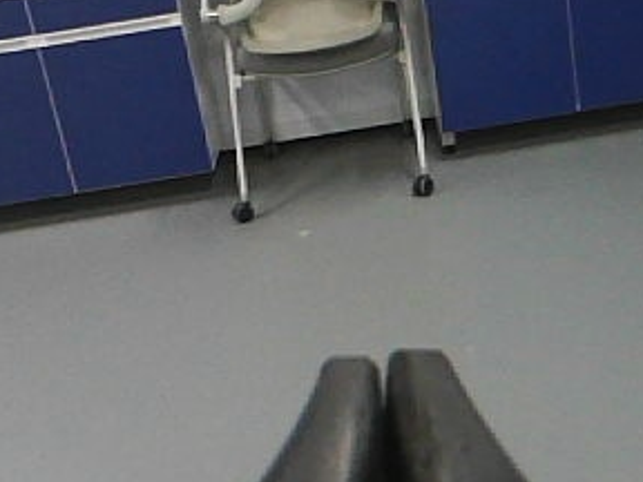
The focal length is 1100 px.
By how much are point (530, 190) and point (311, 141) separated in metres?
0.904

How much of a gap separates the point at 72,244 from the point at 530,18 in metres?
1.382

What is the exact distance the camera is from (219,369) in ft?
7.278

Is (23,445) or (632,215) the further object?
(632,215)

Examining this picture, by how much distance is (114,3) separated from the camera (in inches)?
114.60

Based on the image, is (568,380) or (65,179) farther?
(65,179)

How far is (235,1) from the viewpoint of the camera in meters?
2.752

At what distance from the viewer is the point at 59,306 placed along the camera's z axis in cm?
264.2

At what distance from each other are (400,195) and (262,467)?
1188mm

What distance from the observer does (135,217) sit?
310.5 centimetres

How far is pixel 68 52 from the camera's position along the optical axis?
2.967 m

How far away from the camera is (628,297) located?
2180 mm

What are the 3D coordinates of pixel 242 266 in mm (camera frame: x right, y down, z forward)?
(-188, 59, 2655)

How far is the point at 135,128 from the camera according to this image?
10.034 feet

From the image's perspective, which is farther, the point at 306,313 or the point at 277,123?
the point at 277,123

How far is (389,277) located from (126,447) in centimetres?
72.0

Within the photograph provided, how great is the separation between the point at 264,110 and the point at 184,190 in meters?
0.375

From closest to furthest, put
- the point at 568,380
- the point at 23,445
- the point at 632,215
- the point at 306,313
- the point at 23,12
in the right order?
the point at 568,380
the point at 23,445
the point at 306,313
the point at 632,215
the point at 23,12

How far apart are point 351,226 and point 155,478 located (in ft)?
3.363

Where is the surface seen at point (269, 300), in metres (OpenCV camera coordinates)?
(-0.115, 0.129, 2.459)

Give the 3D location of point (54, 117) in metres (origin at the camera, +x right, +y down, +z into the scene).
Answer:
(-0.729, -0.343, 3.041)

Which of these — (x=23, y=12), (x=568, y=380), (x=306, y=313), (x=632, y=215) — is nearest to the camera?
(x=568, y=380)

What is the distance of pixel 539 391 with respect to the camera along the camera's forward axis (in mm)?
1938
